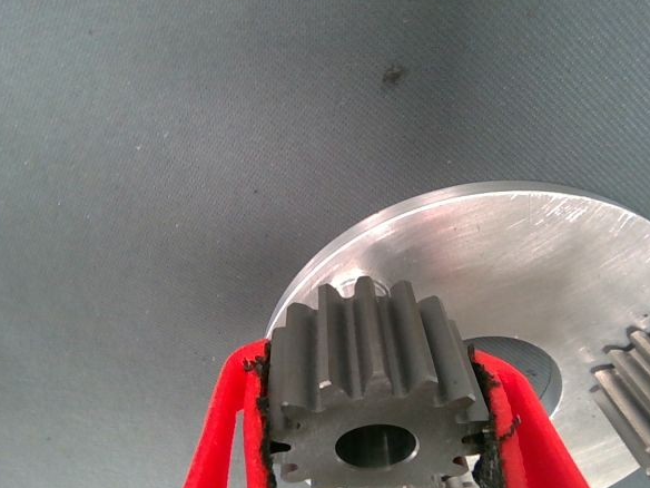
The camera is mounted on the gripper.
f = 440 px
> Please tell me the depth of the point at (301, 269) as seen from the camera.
4.9 inches
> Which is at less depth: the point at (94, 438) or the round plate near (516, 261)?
the round plate near (516, 261)
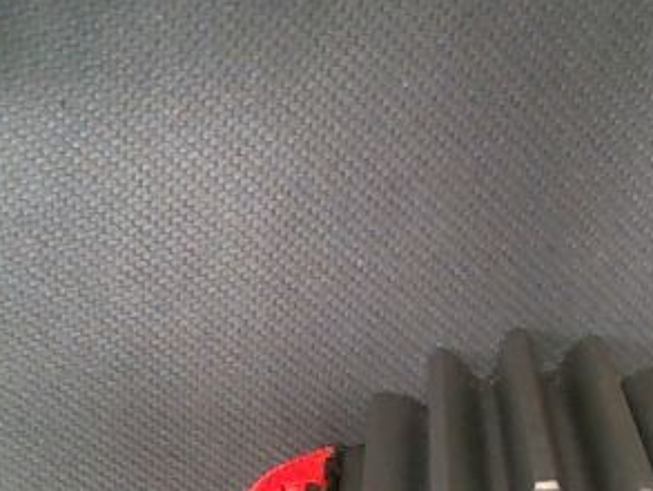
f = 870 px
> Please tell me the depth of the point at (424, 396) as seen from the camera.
3.8 inches
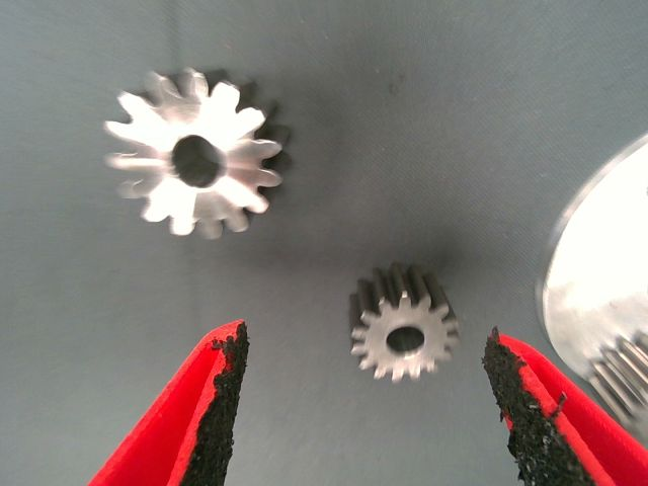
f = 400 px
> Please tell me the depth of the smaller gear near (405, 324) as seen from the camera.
6.1 inches
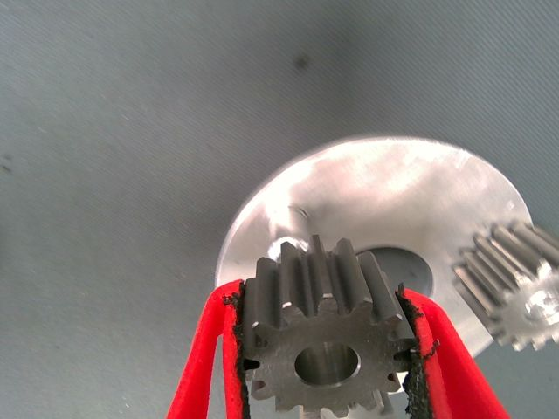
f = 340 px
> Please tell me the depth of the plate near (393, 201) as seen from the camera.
5.1 inches
